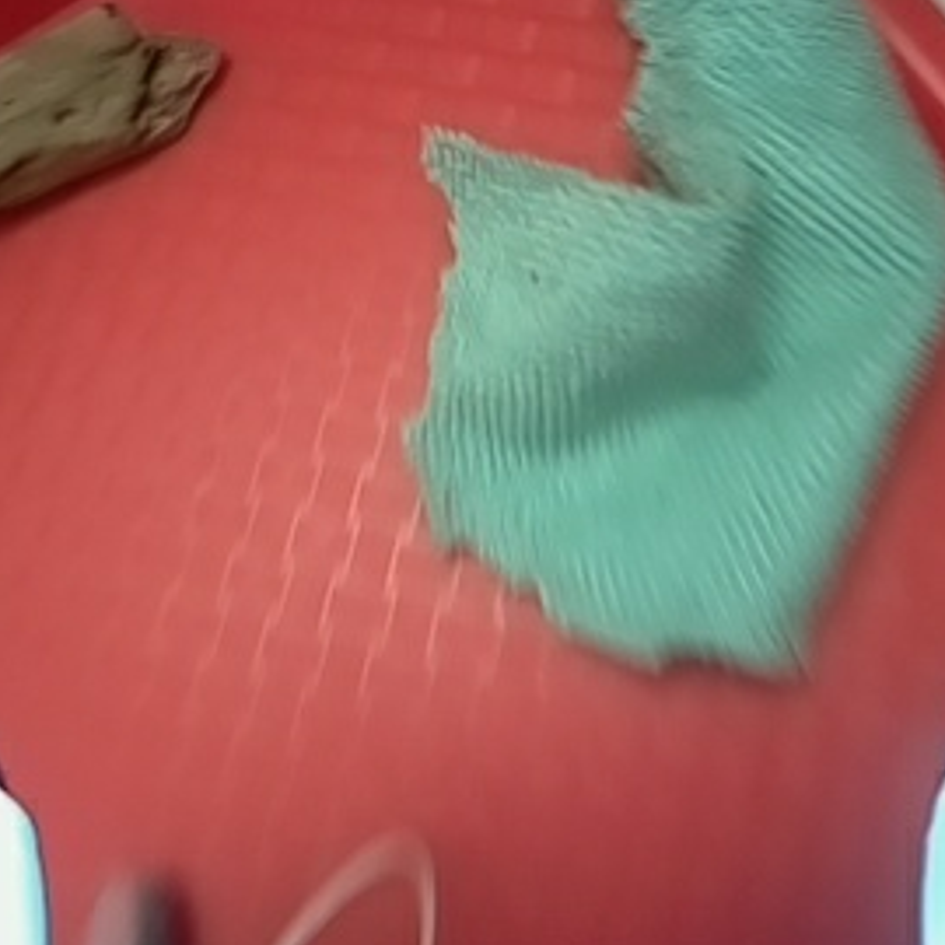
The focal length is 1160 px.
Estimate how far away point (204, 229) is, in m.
0.196
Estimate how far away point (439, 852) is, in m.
0.164
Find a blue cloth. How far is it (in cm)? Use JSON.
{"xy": [715, 285], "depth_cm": 16.0}
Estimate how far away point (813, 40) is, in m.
0.168
